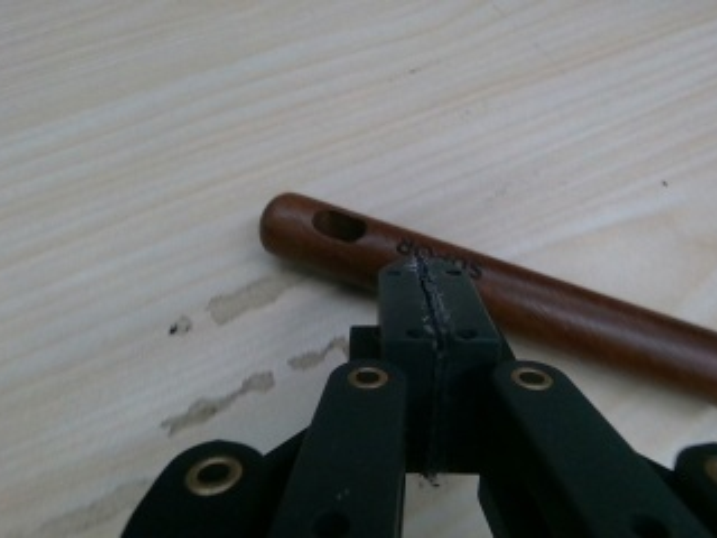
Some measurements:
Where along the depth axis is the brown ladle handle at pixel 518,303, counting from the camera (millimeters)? 118 mm
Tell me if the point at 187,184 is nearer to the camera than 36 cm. yes
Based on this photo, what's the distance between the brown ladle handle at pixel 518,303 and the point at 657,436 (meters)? 0.048 m
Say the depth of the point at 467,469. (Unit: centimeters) 7.8 cm
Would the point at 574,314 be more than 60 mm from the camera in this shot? yes
